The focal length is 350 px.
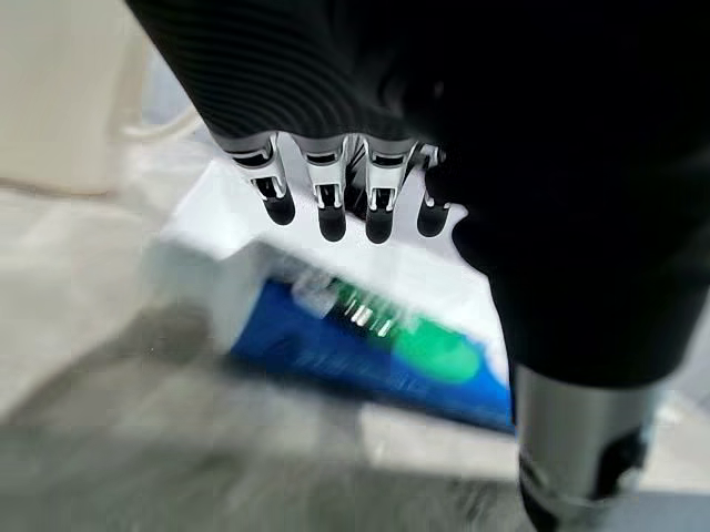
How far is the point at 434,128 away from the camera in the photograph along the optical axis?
6.4cm

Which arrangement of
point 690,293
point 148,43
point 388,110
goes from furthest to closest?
point 148,43 → point 388,110 → point 690,293

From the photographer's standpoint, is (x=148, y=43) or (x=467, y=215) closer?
(x=467, y=215)

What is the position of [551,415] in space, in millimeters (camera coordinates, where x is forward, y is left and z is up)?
(76, -42, -28)

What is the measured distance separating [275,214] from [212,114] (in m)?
0.087

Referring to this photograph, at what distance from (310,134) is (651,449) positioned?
423 millimetres

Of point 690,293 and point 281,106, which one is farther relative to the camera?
point 281,106

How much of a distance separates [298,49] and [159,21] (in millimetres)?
25

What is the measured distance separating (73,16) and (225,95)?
18.0cm

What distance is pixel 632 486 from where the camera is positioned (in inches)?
3.59

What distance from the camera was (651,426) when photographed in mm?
80

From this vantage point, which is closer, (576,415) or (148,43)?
(576,415)

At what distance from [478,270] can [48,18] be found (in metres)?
0.250

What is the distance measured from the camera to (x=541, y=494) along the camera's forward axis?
4.06 inches

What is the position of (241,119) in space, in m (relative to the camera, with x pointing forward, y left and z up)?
(0.086, 0.030, 0.043)

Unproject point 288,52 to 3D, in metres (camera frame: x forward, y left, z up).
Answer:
(0.064, 0.013, 0.044)

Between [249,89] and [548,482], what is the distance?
12.7 centimetres

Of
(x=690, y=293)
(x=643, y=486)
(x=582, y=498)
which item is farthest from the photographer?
(x=643, y=486)

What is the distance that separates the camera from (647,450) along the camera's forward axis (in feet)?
0.282

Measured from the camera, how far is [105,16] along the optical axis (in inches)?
7.00

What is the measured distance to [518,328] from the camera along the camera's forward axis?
0.216 ft

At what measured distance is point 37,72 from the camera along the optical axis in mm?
180

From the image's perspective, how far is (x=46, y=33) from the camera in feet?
0.573
